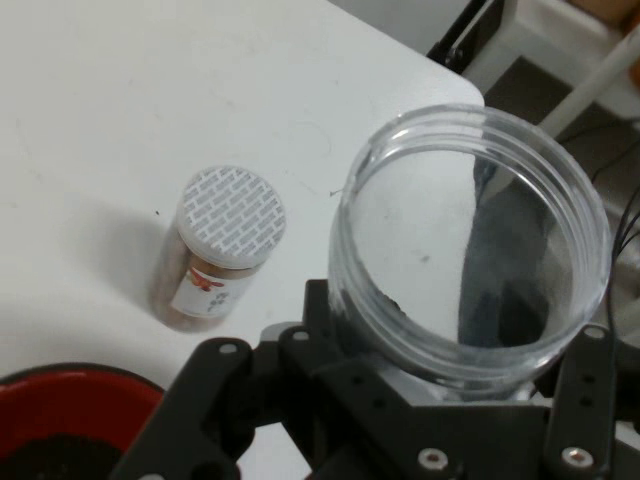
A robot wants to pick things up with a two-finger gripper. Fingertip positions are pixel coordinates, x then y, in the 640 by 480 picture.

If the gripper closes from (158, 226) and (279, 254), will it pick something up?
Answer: Yes

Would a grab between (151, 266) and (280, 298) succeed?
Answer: No

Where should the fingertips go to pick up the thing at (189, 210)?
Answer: [[158, 203], [281, 267]]

